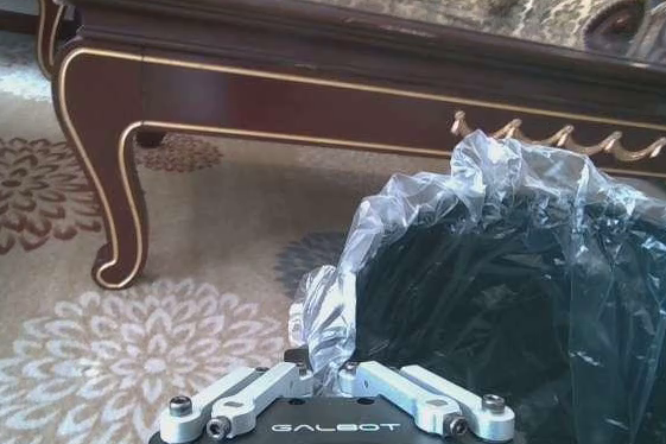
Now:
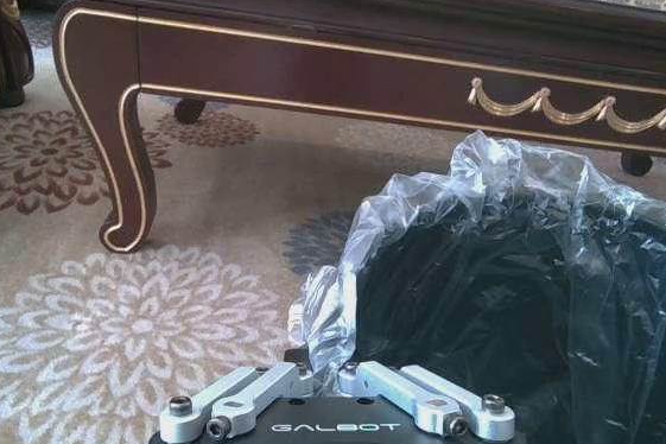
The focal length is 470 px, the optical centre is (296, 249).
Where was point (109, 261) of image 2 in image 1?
[104, 299]
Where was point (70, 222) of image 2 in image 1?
[52, 260]
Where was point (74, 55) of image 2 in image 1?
[74, 94]
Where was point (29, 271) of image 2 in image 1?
[21, 316]
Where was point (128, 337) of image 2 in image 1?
[143, 378]
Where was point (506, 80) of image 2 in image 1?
[484, 112]
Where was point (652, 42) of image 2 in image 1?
[602, 80]
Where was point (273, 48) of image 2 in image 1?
[277, 86]
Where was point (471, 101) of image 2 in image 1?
[454, 131]
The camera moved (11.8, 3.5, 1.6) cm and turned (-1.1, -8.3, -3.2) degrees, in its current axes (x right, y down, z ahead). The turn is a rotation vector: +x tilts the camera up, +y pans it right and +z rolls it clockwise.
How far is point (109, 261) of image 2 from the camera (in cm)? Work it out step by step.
Match in image 1: (104, 299)
Lens distortion: small
With the camera's turn undone = (104, 299) rotated by (1.1, 8.3, 3.2) degrees = (178, 279)
Parallax in x = 178 − 109 = 69 px
Pixels from centre = 178 − 296 = -118 px
Depth = (focal length × move right − pixels from centre × move ahead) / parallax = (470 × 11.8 − (-118) × 1.6) / 69 = (5546 − (-188.8)) / 69 = 5734.8 / 69 = 83.1 cm
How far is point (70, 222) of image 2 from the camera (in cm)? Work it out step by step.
Match in image 1: (52, 260)
Lens distortion: small
With the camera's turn undone = (52, 260) rotated by (1.1, 8.3, 3.2) degrees = (133, 240)
Parallax in x = 133 − 70 = 63 px
Pixels from centre = 133 − 296 = -163 px
Depth = (focal length × move right − pixels from centre × move ahead) / parallax = (470 × 11.8 − (-163) × 1.6) / 63 = (5546 − (-260.8)) / 63 = 5806.8 / 63 = 92.2 cm
